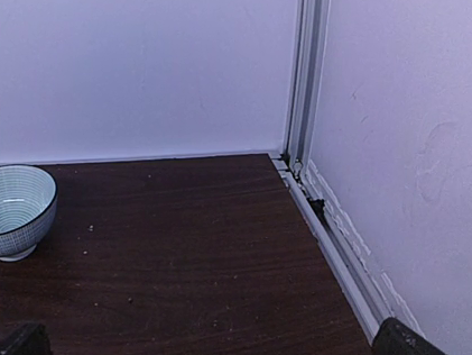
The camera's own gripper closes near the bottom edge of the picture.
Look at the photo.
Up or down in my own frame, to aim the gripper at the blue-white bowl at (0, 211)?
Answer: down
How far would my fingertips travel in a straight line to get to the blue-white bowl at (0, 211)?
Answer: 316 mm
